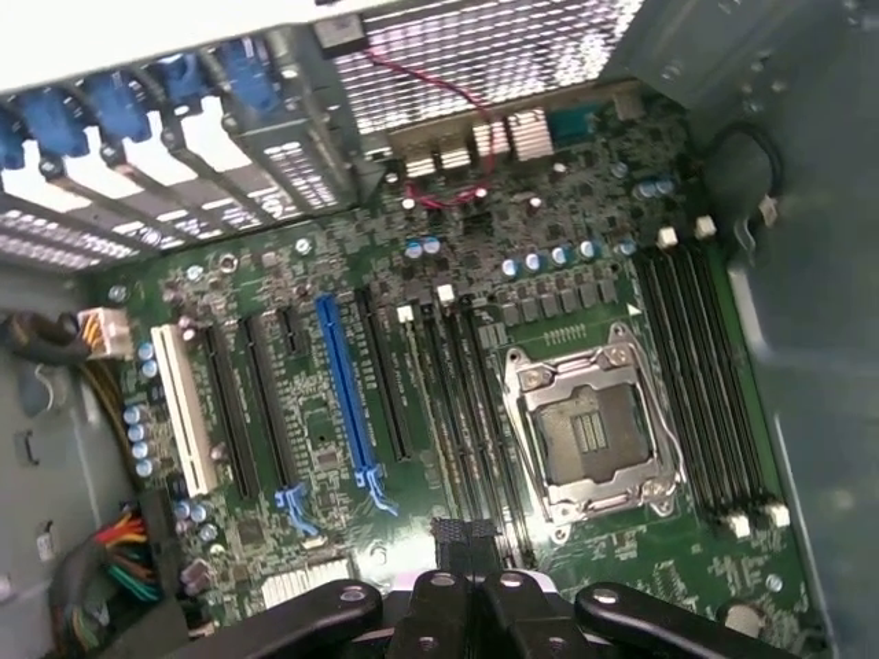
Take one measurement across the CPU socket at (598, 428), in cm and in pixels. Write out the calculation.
True size: about 7.6 cm
Edge pixels: (523, 454), (660, 408)
Apparent size = sqrt((660 - 523)^2 + (454 - 408)^2) = 145 px
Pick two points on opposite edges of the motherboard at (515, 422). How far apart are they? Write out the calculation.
True size: about 30.8 cm
Edge pixels: (175, 511), (748, 362)
Apparent size = sqrt((748 - 175)^2 + (511 - 362)^2) = 592 px
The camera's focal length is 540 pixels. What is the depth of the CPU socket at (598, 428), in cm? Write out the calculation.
Distance = focal length * true size / apparent size = 540 * 7.6 / 145 = 28.3 cm
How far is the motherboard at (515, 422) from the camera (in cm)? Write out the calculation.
Distance = focal length * true size / apparent size = 540 * 30.8 / 592 = 28.1 cm
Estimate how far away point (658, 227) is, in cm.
28.7
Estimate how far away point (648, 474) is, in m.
0.278
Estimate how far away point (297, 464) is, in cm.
28.2
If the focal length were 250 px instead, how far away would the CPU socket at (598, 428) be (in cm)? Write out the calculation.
Distance = focal length * true size / apparent size = 250 * 7.6 / 145 = 13.1 cm
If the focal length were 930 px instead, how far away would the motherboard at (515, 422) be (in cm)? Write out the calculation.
Distance = focal length * true size / apparent size = 930 * 30.8 / 592 = 48.4 cm
